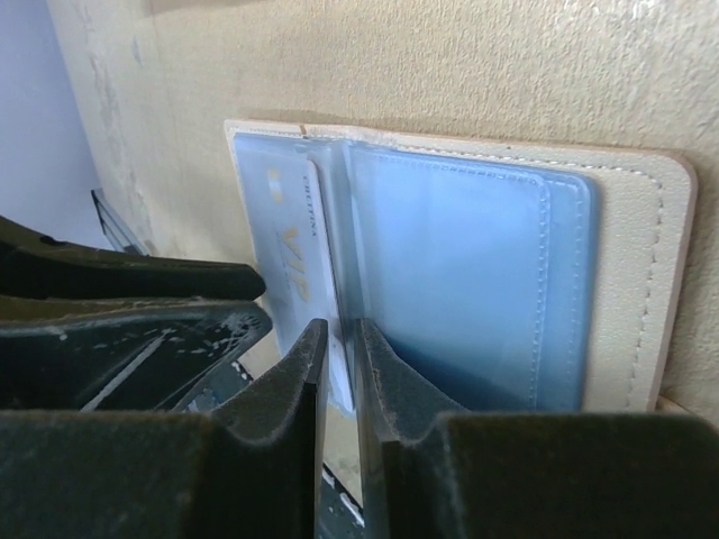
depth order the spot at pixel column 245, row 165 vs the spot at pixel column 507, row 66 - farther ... the spot at pixel column 245, row 165
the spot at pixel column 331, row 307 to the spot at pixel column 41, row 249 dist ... 11.0 centimeters
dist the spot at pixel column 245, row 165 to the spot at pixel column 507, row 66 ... 11.5 centimeters
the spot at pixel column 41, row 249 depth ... 17.3 centimeters
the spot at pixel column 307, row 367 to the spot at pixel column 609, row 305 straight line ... 5.7 centimeters
